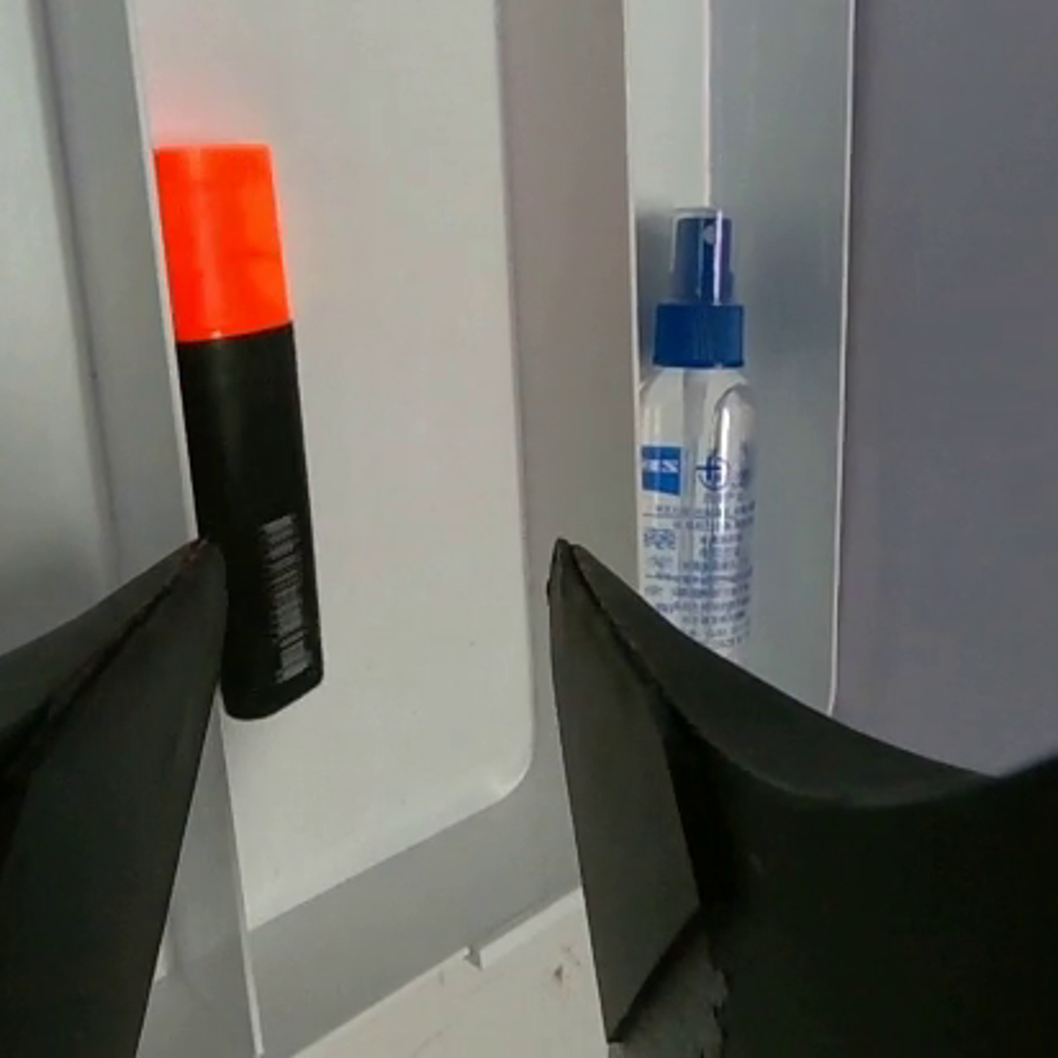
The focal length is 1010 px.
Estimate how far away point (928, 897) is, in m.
0.046
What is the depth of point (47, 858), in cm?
8.1
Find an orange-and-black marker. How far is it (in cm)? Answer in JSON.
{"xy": [224, 255], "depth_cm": 17.1}
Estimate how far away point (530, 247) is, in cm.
22.8
